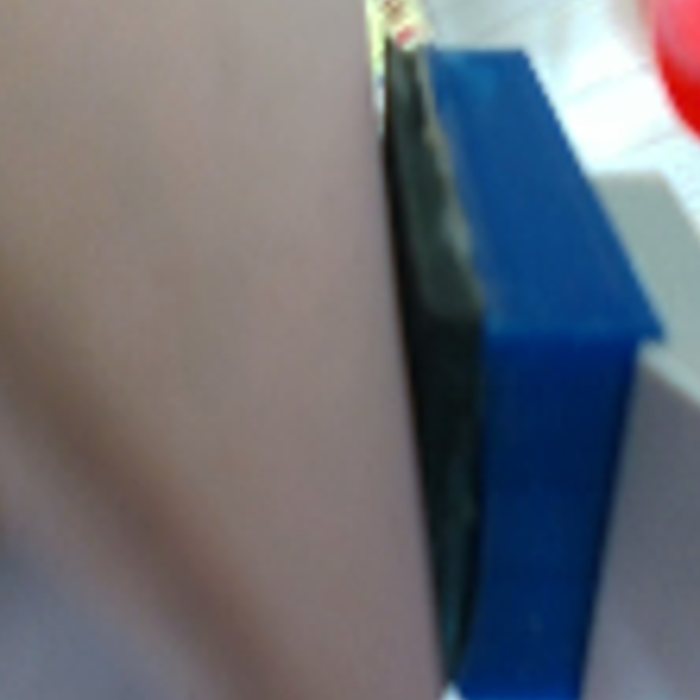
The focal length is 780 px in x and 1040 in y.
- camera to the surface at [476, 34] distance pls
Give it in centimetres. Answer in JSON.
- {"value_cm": 41.7}
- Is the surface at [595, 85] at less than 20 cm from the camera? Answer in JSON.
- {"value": false}
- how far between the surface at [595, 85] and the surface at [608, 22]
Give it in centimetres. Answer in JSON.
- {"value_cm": 2.5}
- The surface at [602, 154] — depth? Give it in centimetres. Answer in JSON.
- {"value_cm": 44.3}
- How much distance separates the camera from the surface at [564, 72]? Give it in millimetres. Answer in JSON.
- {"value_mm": 427}
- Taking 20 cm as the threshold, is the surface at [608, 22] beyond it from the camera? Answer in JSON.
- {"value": true}
